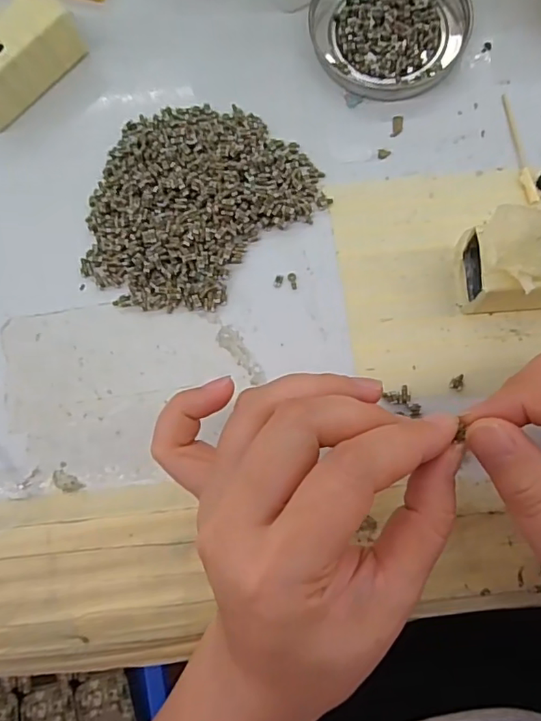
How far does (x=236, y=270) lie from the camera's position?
0.257 metres

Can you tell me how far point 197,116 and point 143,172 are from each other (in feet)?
0.132

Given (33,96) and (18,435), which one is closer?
(18,435)

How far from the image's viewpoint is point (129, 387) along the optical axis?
0.255 metres

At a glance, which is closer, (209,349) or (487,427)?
(487,427)

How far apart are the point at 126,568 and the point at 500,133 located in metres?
0.268

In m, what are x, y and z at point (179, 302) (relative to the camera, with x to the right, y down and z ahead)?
(-0.042, -0.027, 0.256)

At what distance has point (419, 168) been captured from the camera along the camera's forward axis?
0.259 meters

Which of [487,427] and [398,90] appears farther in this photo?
[398,90]

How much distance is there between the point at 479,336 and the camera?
0.240 meters

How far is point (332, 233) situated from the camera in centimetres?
25.7

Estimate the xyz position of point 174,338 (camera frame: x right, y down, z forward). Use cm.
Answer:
(-4.4, -1.0, 25.6)

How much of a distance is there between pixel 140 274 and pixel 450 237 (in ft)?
0.488

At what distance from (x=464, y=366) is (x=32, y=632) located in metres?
0.221

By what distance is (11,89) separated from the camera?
0.272m

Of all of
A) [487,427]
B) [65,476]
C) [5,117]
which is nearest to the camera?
[487,427]

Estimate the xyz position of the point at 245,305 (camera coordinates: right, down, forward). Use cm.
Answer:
(-1.1, -2.6, 25.5)

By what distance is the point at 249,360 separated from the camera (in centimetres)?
25.0

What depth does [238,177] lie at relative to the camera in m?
0.260

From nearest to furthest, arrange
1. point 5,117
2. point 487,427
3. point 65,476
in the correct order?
point 487,427 → point 65,476 → point 5,117

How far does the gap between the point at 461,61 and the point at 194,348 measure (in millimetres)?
197

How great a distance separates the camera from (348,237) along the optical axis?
0.840 feet

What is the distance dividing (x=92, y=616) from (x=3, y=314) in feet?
0.481
